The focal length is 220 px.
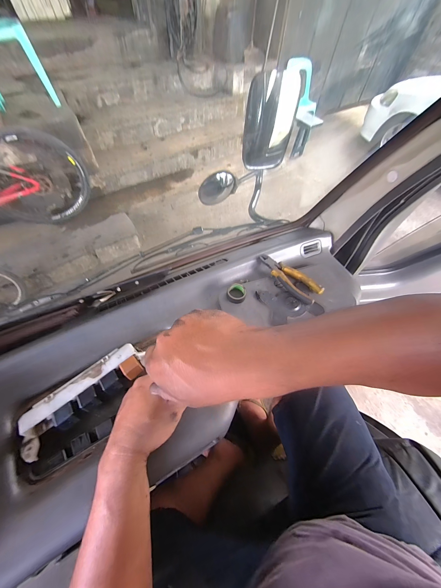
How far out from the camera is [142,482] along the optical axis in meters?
0.29

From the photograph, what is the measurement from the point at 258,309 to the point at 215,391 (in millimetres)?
273

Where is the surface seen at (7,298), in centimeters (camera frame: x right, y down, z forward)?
(-155.9, 3.2, 163.2)

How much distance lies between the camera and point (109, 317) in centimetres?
42.8

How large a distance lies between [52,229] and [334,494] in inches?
100.39

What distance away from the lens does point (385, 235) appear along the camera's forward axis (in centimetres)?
60.4

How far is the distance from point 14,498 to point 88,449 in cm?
9.5

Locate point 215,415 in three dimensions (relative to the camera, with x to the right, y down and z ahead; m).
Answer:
(-0.009, 0.203, 0.372)

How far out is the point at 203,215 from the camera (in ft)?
8.40

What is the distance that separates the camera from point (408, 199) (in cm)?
51.2

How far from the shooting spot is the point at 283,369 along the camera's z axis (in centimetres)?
19.7

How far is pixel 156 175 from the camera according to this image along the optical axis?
8.194 ft

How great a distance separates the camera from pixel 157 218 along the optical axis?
2336 mm

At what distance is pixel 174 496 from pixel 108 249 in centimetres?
190.4

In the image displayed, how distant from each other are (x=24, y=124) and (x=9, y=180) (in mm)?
427

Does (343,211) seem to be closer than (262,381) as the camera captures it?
No

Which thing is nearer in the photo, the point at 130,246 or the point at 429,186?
the point at 429,186

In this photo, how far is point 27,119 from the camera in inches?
66.63

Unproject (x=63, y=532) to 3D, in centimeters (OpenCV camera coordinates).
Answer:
(-21.1, 31.9, 29.9)

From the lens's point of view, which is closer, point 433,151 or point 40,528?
point 40,528

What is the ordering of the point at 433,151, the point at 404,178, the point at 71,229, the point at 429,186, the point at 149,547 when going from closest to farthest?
the point at 149,547
the point at 433,151
the point at 404,178
the point at 429,186
the point at 71,229

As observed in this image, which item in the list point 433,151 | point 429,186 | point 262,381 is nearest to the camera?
point 262,381

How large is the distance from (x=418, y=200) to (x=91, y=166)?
2483 millimetres
